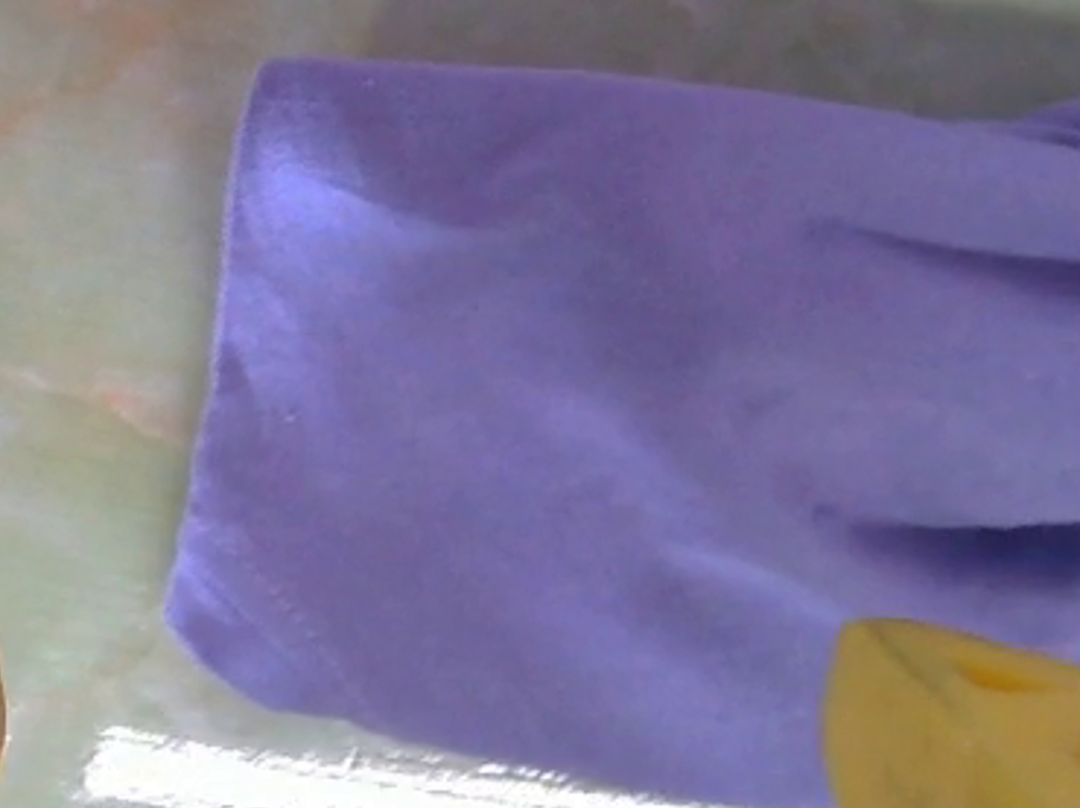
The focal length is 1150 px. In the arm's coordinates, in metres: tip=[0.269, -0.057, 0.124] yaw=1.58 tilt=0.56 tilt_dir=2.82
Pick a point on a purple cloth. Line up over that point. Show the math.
Purple cloth: at (626, 383)
Spot straight below the gripper: (295, 428)
Gap right in the picture ≈ 0.050 m
Gap up in the picture ≈ 0.011 m
Picture right, in the arm's axes = (cos(yaw), sin(yaw)) = (cos(1.58), sin(1.58)) = (-0.009, 1.000)
Picture up, in the arm's axes = (-sin(yaw), cos(yaw)) = (-1.000, -0.009)
Move = gap right × picture right + gap up × picture up = 0.050 × (-0.009, 1.000) + 0.011 × (-1.000, -0.009) = (-0.011, 0.050) m
Goal = tip + move = (0.269, -0.057) + (-0.011, 0.050) = (0.258, -0.007) m
Length of the move = √((-0.011)² + 0.050²) = 0.051 m
Lined up already (within 0.02 m)? 0.051 ≥ 0.02, so no
